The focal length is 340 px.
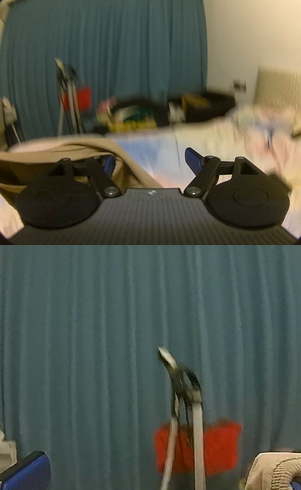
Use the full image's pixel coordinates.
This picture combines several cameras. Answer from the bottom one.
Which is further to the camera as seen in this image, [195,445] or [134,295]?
[134,295]

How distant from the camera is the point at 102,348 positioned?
1944mm

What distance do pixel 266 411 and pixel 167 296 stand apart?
2.728 ft

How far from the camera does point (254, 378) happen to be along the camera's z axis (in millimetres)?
1725

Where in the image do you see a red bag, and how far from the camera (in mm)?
(220, 448), 1337 mm

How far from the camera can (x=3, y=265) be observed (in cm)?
217.5

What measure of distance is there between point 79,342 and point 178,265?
726 millimetres

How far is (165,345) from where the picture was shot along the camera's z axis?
6.113ft

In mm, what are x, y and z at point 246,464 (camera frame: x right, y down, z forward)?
(484, 492, 1630)

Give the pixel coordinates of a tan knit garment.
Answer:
(277, 480)

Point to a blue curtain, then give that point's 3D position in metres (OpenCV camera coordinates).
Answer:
[217, 330], at (0.359, -0.200, 1.799)

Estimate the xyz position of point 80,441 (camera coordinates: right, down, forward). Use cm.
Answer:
(-40.1, 42.2, 188.6)

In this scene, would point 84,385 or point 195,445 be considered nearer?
point 195,445

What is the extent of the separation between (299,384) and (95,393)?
111.2 centimetres

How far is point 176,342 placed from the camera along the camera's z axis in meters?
1.853

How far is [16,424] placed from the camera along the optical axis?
200.0 centimetres

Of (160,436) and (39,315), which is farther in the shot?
(39,315)

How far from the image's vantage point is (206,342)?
5.868 feet

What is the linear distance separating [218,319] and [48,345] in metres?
1.028

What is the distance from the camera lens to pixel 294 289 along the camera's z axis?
172.2 centimetres
